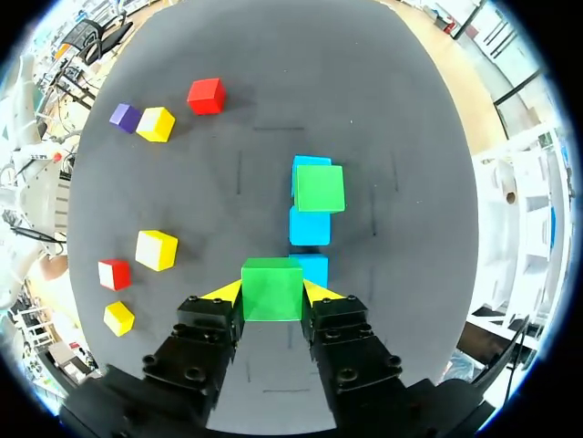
Looking at this photo, what's the depth of the spot at pixel [127, 160]?
A: 41.9 cm
B: 18.2 cm
C: 27.6 cm
Answer:
B: 18.2 cm
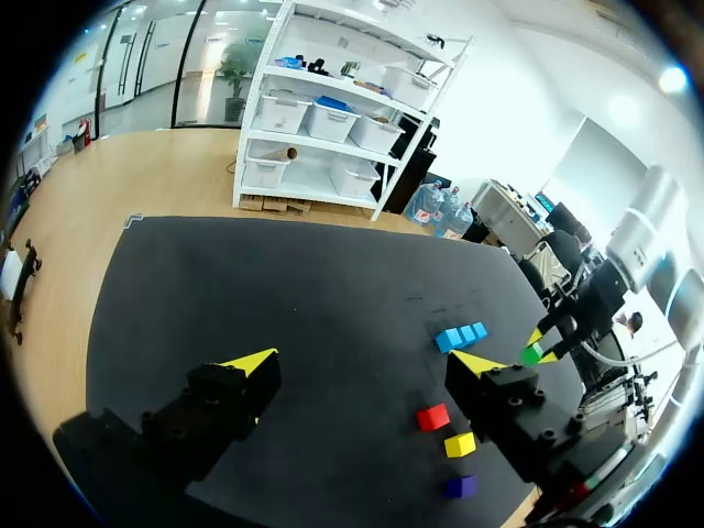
Looking at this photo, what's the depth of the spot at pixel [549, 238]?
A: 150.9 cm
B: 323.9 cm
Answer:
A: 150.9 cm
